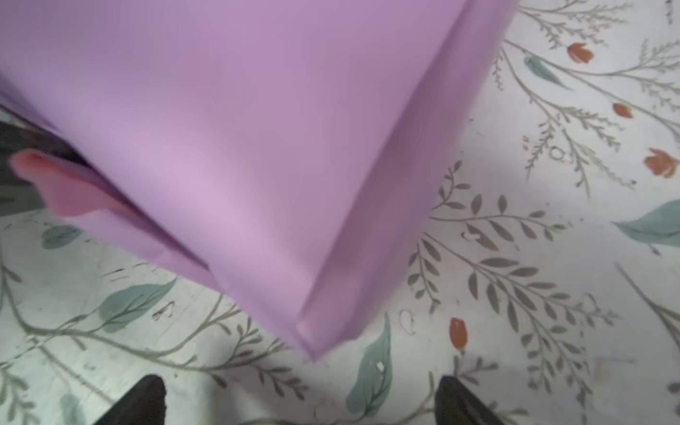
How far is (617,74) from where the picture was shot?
15.8cm

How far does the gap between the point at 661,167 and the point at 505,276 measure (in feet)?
0.255

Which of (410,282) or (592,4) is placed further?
(592,4)

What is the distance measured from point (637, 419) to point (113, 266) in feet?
0.622

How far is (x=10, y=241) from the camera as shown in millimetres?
123

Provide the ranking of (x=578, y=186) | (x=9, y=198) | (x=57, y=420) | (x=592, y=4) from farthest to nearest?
(x=592, y=4)
(x=578, y=186)
(x=57, y=420)
(x=9, y=198)

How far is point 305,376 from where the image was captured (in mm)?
112

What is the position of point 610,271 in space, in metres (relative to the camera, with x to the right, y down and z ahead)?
(0.096, 0.020, 0.128)

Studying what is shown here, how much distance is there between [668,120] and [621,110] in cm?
1.7

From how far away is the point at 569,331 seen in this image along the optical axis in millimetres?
121

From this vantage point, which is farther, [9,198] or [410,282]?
[410,282]

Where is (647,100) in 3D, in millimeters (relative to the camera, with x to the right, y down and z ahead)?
(129, -45, 154)

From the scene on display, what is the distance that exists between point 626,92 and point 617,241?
0.218 feet

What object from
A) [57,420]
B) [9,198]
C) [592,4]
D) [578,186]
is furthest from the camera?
[592,4]

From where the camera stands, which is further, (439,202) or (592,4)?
(592,4)

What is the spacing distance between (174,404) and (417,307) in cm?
9.2

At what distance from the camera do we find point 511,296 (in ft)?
0.407

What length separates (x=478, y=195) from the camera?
0.137 metres

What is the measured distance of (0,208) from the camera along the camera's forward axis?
0.075 m

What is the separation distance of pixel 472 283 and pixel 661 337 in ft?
0.198

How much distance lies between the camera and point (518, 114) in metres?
0.150

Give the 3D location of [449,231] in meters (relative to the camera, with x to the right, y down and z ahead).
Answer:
(0.042, 0.007, 0.131)

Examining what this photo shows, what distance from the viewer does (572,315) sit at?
0.402ft
